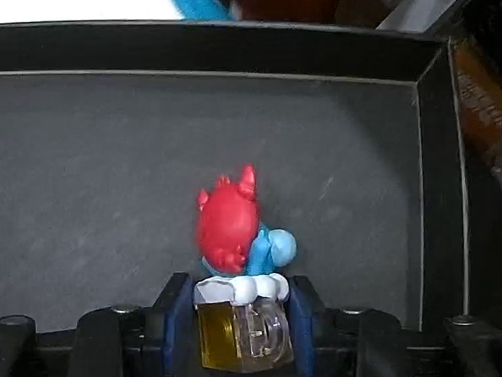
Q1. How long is it, the red toy at (228, 223)?
A1. 2.5 cm

Q2. To grasp the red toy at (228, 223), what opening width is needed?
A2. 1.6 cm

